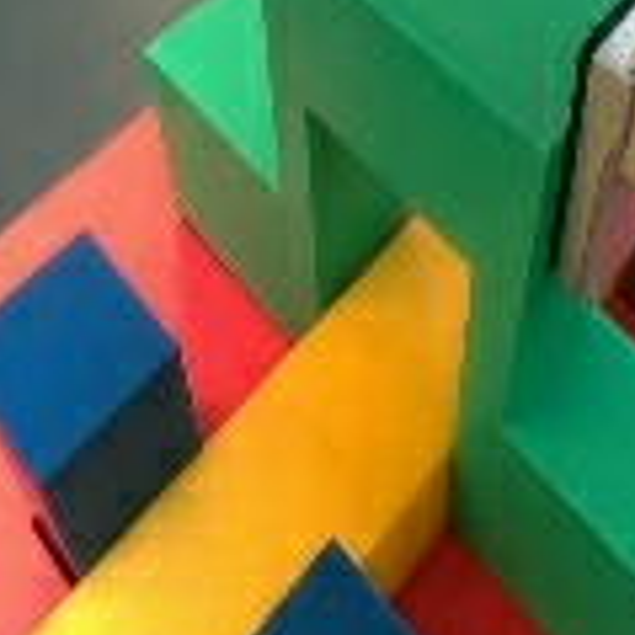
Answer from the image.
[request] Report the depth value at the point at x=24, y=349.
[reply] 154 millimetres
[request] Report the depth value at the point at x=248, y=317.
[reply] 222 millimetres
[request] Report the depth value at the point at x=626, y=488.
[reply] 139 millimetres
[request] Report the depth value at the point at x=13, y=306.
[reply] 159 millimetres
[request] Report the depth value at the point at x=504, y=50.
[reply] 113 millimetres
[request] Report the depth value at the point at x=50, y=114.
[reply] 336 millimetres
